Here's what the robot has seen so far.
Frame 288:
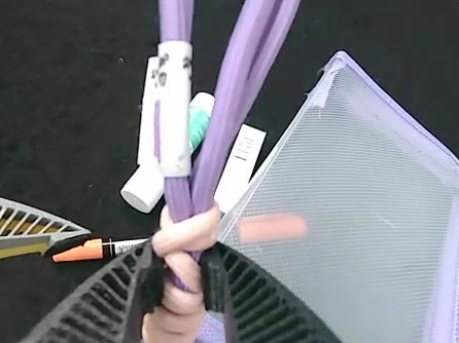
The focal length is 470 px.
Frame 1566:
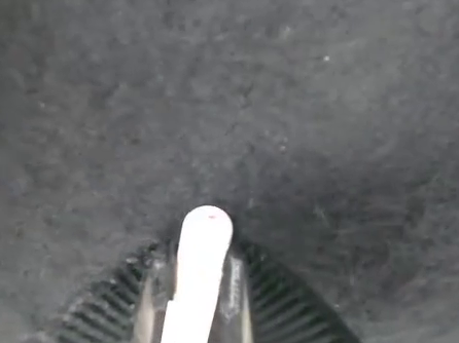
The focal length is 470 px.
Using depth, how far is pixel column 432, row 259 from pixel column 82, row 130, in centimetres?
roughly 9.0 centimetres
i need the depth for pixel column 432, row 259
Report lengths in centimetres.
roughly 11.8 centimetres
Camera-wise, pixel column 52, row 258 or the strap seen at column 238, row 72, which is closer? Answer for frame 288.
the strap seen at column 238, row 72
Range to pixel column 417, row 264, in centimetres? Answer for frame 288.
roughly 29.2 centimetres
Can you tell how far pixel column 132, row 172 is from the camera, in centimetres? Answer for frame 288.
roughly 28.0 centimetres
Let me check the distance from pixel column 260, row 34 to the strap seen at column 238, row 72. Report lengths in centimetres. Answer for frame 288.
roughly 1.0 centimetres
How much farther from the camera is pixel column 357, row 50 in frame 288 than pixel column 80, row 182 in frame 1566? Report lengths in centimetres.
24.2 centimetres
